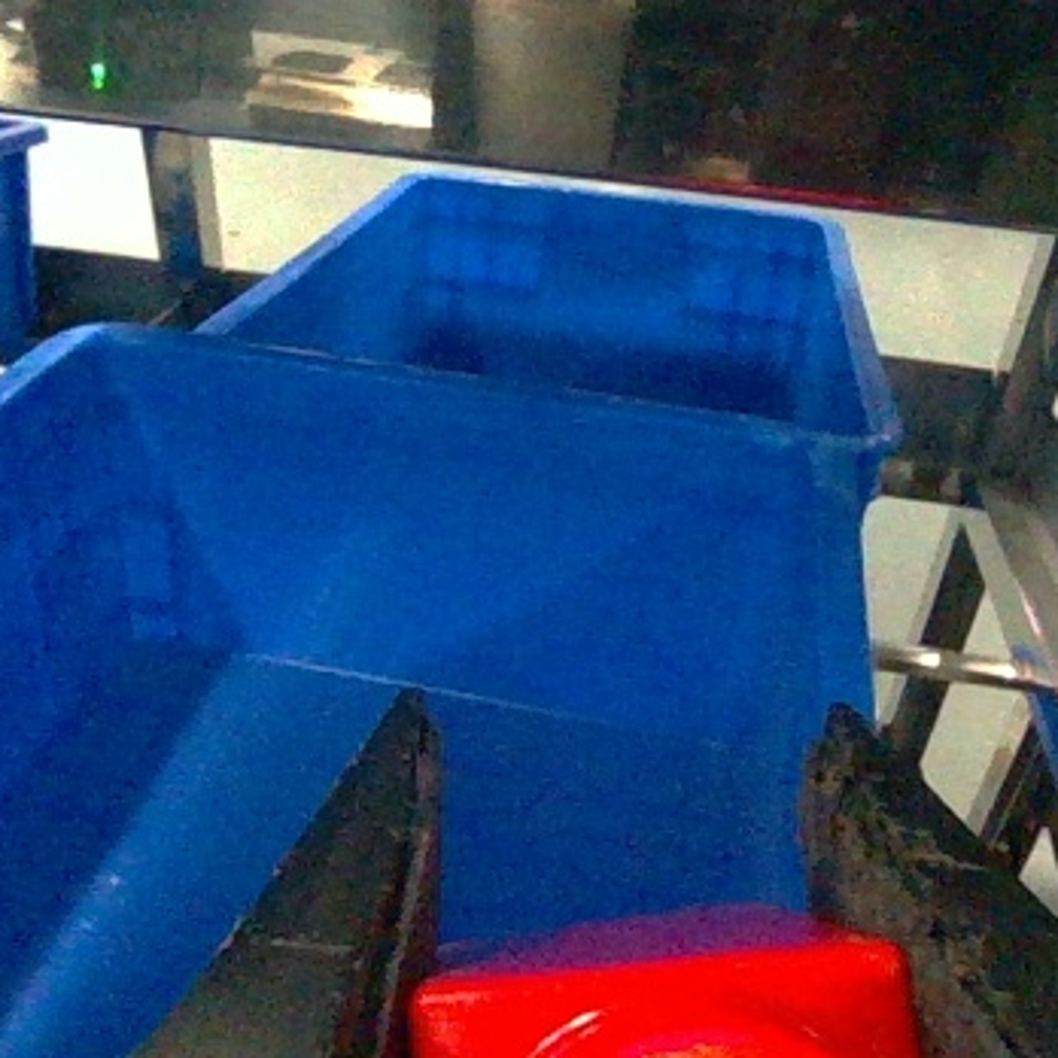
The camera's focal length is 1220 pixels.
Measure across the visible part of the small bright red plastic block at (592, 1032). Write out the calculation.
Real size ≈ 3.2 cm
Edge pixels: (414, 1032), (916, 1032)
Apparent size = 916 − 414 = 502 px
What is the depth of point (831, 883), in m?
0.088
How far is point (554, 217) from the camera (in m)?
0.911
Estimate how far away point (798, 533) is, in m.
0.487
